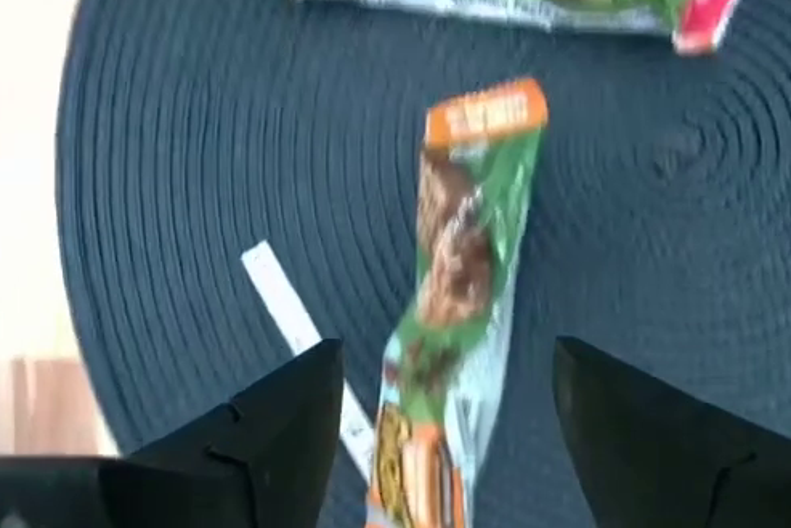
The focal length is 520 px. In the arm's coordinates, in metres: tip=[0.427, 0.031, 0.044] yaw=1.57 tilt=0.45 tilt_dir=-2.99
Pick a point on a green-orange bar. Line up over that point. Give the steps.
Green-orange bar: pixel (446, 300)
Where the gripper would land: (450, 357)
Error right in the picture ≈ -0.001 m
Error up in the picture ≈ 0.014 m
Picture right, in the arm's axes = (cos(yaw), sin(yaw)) = (cos(1.57), sin(1.57)) = (0.001, 1.000)
Picture up, in the arm's axes = (-sin(yaw), cos(yaw)) = (-1.000, 0.001)
Move = error right · picture right + error up · picture up = -0.001 · (0.001, 1.000) + 0.014 · (-1.000, 0.001) = (-0.014, -0.001) m
Goal = tip + move = (0.427, 0.031) + (-0.014, -0.001) = (0.413, 0.030) m
Distance to move = √((-0.014)² + (-0.001)²) = 0.014 m
Lined up before moving (within 0.02 m)? 0.014 < 0.02, so yes
